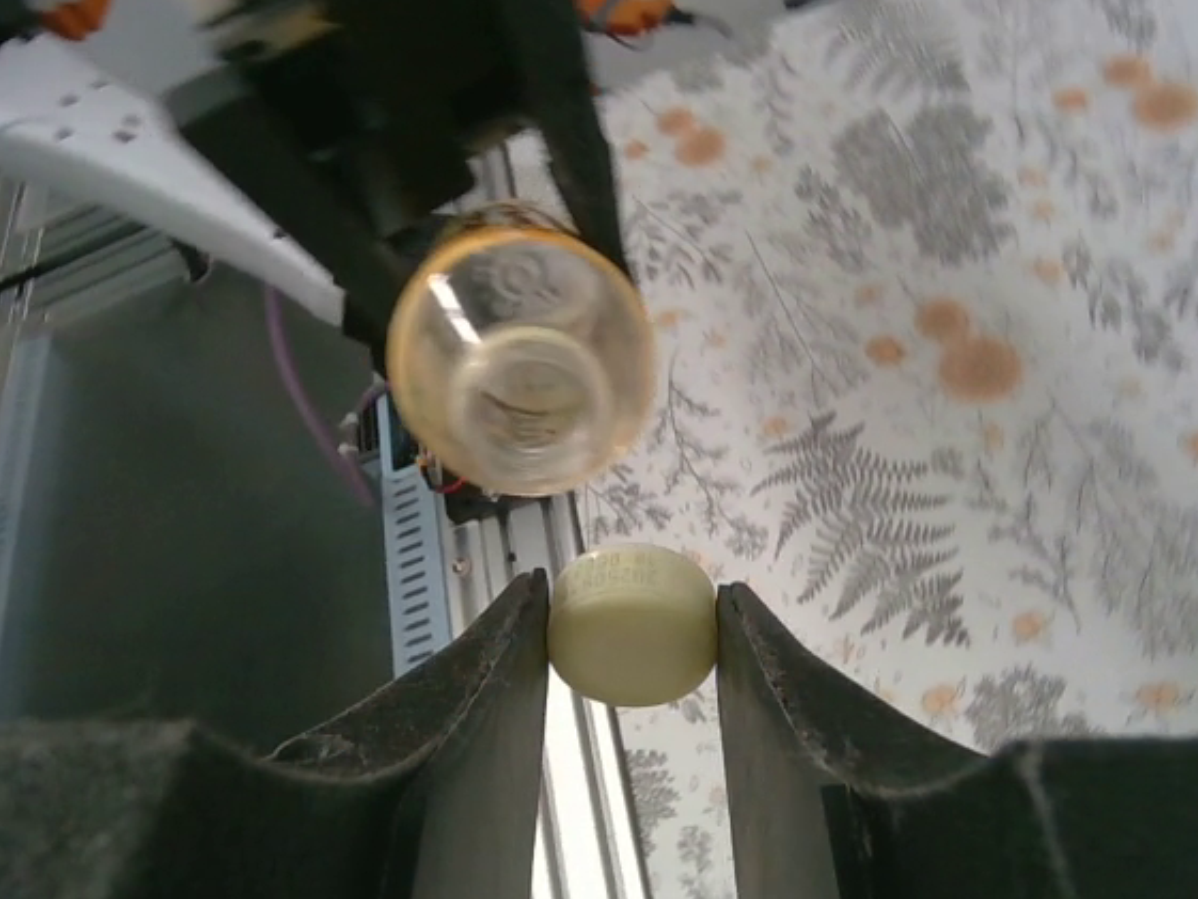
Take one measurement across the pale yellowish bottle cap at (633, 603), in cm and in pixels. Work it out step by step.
Actual span ≈ 2.8 cm
Edges: (633, 543), (633, 707)
Span in the image = 707 − 543 = 164 px
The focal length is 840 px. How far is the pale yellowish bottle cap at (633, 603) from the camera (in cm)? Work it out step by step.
Distance from the camera = focal length × actual span / span in the image = 840 × 2.8 / 164 = 14.3 cm
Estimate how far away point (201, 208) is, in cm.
41.3
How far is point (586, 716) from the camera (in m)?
0.469
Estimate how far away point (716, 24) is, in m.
0.731
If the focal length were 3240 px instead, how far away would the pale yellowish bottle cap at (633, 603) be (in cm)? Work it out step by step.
Distance from the camera = focal length × actual span / span in the image = 3240 × 2.8 / 164 = 55.3 cm
